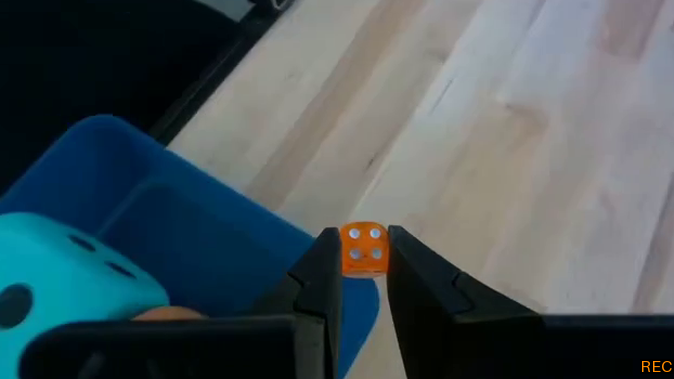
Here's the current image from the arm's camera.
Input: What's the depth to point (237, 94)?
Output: Close to 27.3 cm.
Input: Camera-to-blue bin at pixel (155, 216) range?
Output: Somewhere near 23.8 cm.
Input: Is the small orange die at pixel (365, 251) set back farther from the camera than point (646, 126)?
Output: No
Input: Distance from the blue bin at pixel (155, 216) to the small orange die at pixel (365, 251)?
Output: I'd say 19.0 cm.
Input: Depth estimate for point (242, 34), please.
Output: Close to 29.2 cm.
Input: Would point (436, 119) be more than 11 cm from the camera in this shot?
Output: Yes
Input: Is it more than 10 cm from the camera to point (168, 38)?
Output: Yes
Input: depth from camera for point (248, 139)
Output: Roughly 25.9 cm.
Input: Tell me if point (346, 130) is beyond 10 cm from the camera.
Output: Yes
